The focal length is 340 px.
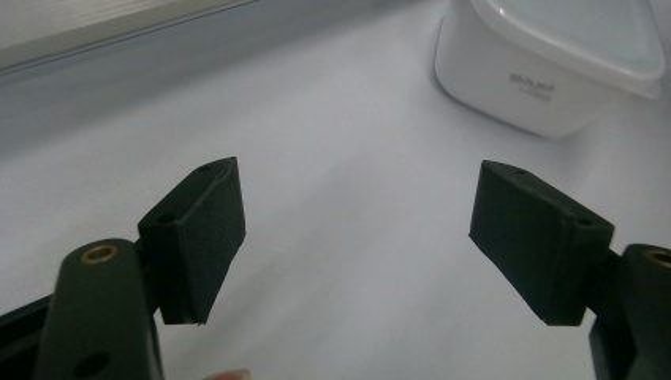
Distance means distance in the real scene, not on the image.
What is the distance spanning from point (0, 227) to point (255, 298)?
0.10 metres

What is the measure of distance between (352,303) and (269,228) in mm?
50

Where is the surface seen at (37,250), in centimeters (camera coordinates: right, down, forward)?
(-11.5, 2.3, 13.1)

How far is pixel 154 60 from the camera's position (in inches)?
7.27

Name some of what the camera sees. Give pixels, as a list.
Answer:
- container (546, 64)

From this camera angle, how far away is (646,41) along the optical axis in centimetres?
18.8

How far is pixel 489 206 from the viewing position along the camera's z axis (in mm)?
100

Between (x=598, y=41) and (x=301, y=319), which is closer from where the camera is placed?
(x=301, y=319)

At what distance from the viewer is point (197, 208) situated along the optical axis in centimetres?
7.8

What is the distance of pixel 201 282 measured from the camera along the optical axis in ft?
0.26

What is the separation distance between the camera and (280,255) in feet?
0.50

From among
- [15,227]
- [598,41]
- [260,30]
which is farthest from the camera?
[260,30]

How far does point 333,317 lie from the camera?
0.15 metres

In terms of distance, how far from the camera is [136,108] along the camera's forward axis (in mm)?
169

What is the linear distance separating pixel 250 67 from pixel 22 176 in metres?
0.12

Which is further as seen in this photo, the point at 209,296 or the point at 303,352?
the point at 303,352

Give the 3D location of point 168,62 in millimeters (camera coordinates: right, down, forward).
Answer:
(-91, -70, 186)

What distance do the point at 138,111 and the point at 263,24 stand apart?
0.10 m
